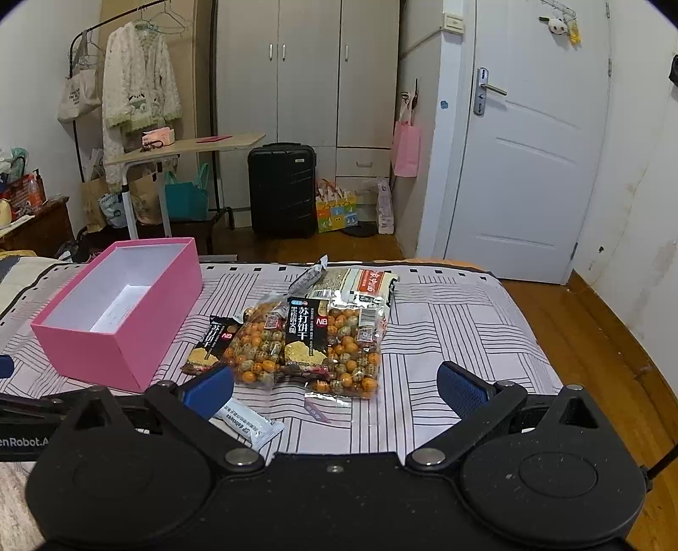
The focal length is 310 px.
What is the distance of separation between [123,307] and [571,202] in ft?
6.204

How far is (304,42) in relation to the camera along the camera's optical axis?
1.347 meters

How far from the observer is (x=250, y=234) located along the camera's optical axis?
185.9cm

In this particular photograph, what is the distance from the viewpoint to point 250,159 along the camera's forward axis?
151.8 cm

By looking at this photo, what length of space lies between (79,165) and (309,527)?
2.307m

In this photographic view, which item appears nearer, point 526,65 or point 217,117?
point 526,65

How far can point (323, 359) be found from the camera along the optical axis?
38.9 centimetres

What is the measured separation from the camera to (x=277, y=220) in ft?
5.697

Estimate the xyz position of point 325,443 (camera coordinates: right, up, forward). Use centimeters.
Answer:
(-1.1, -17.0, 33.3)

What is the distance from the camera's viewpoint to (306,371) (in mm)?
378

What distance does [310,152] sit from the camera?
1.546m

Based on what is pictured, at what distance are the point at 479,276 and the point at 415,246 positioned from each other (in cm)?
86.3

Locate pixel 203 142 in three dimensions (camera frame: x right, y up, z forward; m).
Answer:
(-0.506, 0.587, 1.042)

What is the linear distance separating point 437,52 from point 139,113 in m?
1.435

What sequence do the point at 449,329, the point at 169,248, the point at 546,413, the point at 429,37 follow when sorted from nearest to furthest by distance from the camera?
the point at 546,413, the point at 449,329, the point at 169,248, the point at 429,37

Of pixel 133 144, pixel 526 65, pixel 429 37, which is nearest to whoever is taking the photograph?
pixel 526 65

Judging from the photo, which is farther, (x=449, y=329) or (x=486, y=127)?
(x=486, y=127)

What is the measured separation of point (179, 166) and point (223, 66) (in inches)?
27.84

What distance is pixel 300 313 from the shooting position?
430 millimetres

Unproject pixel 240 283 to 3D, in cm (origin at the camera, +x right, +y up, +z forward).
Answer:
(-18.9, 2.4, 61.7)

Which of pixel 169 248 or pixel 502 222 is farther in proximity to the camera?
pixel 502 222

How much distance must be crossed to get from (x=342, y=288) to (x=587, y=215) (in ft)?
5.391

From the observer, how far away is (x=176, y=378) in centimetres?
40.2
